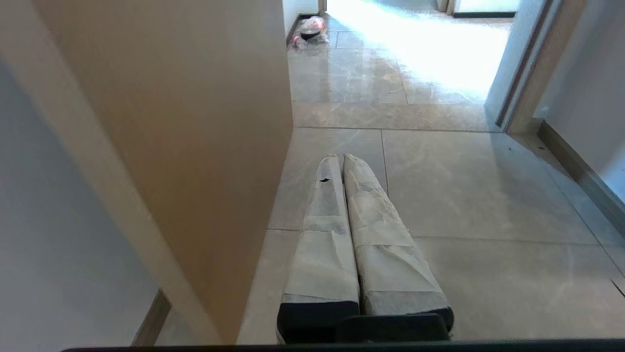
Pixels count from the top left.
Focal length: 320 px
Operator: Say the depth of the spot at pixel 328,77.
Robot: 189.8 cm
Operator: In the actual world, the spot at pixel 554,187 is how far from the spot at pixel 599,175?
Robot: 12.7 cm
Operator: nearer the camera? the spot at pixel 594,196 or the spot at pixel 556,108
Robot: The spot at pixel 594,196
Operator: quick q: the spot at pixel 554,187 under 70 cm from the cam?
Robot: No
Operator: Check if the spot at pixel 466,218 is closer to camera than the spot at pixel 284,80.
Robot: Yes
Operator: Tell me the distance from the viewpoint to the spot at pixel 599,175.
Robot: 105.7 cm
